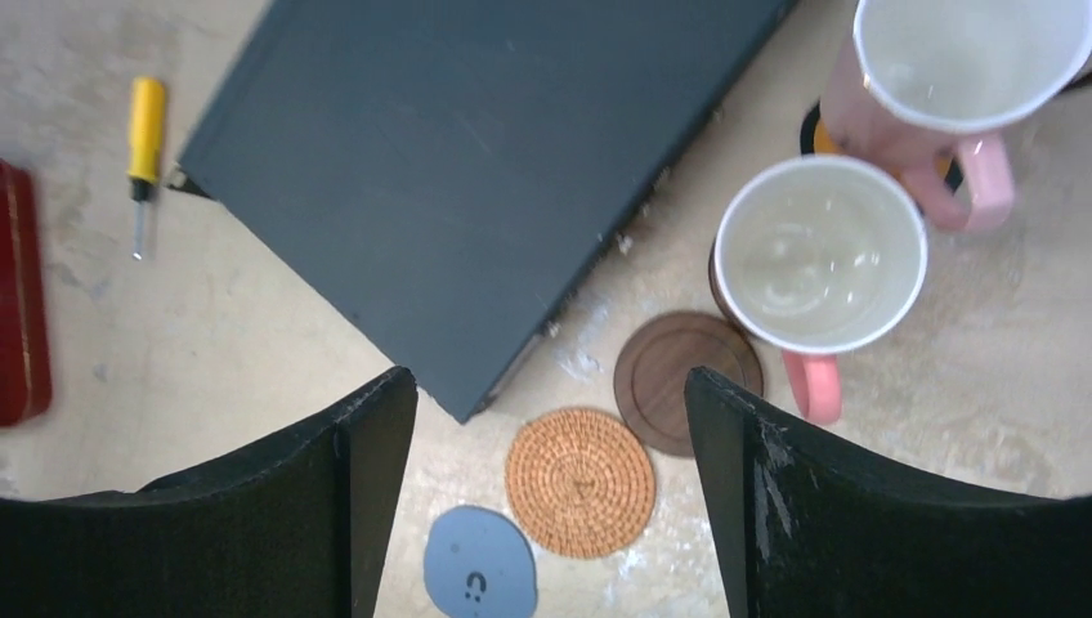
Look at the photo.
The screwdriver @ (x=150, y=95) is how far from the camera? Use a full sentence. From the viewpoint of this photo, the screwdriver @ (x=150, y=95) is 44.4 centimetres away.
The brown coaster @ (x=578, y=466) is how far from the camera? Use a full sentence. From the viewpoint of this photo, the brown coaster @ (x=578, y=466) is 36.2 centimetres away.
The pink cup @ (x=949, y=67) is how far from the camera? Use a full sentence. From the viewpoint of this photo, the pink cup @ (x=949, y=67) is 26.5 centimetres away.
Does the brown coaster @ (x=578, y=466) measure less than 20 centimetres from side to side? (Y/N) Y.
